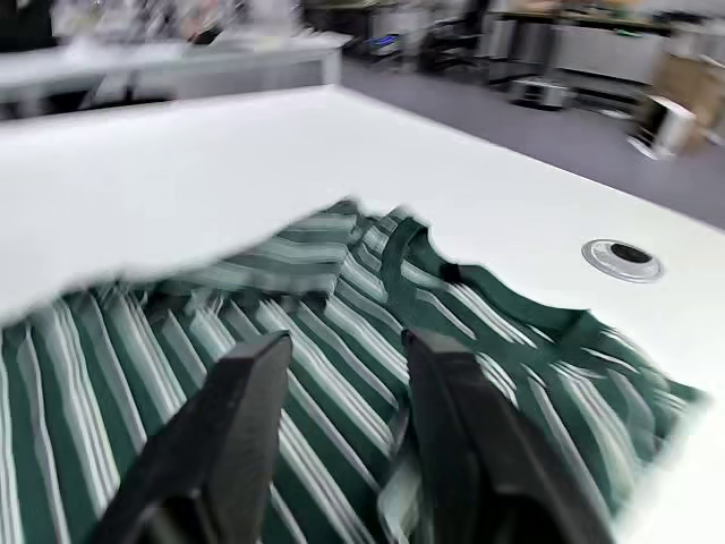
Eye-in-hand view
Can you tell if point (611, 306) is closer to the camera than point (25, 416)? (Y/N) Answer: N.
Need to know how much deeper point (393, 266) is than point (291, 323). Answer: 3.8 cm.
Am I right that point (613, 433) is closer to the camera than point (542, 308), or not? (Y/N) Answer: Y.
